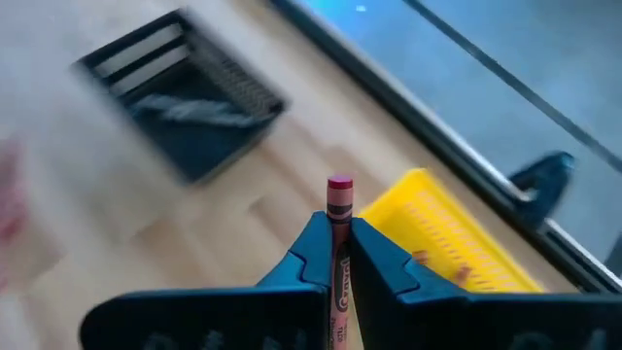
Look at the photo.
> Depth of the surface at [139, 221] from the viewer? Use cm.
27.5
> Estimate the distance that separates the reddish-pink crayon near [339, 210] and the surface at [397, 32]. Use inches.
68.6
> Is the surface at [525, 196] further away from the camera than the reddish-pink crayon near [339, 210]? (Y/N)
Y.
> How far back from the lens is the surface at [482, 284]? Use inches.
10.8
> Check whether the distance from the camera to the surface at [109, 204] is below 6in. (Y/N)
N.
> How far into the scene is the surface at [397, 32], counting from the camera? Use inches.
63.9
